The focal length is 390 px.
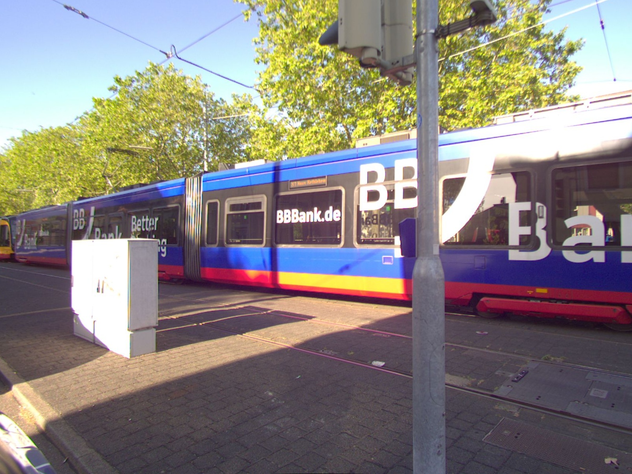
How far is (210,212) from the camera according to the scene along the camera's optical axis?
10950mm

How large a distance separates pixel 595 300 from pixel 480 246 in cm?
175

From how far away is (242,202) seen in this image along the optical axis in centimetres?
1012

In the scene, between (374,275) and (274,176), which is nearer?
(374,275)

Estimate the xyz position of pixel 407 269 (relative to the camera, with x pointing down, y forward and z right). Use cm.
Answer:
(59, 738, 172)

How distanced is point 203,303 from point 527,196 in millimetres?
8481

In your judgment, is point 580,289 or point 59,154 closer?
point 580,289

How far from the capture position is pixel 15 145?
51278 mm

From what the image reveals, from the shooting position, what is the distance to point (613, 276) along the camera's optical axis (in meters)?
5.49

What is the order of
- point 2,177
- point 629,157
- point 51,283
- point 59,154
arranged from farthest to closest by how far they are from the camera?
point 2,177 > point 59,154 > point 51,283 > point 629,157

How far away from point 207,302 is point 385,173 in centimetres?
501

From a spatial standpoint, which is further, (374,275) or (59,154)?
(59,154)

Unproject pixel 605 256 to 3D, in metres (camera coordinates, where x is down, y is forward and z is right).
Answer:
(0.28, 5.53, 4.11)

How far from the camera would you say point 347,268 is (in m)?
8.17

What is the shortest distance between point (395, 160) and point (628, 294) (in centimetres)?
419

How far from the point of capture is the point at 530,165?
619 cm

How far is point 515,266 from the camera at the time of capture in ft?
20.4

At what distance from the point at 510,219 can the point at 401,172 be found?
2.09 metres

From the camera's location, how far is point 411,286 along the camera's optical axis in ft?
24.1

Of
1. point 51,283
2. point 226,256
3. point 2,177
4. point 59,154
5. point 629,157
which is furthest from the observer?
point 2,177

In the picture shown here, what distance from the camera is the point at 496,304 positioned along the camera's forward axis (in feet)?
21.4

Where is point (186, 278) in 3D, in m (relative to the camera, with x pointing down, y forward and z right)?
(1.19, 11.75, -3.83)

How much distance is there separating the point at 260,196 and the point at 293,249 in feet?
5.62
